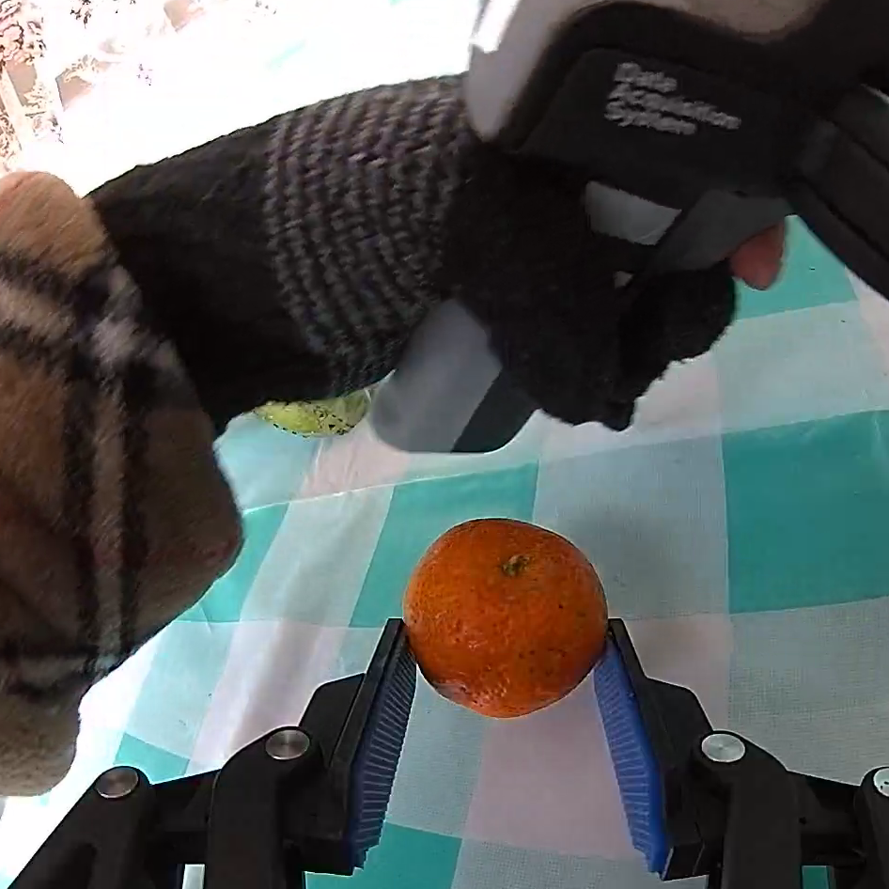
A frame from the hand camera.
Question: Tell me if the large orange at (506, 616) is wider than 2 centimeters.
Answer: Yes

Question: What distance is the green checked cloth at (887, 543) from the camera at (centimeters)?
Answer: 11.4 centimeters

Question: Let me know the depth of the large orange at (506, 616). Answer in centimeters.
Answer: 10.2 centimeters

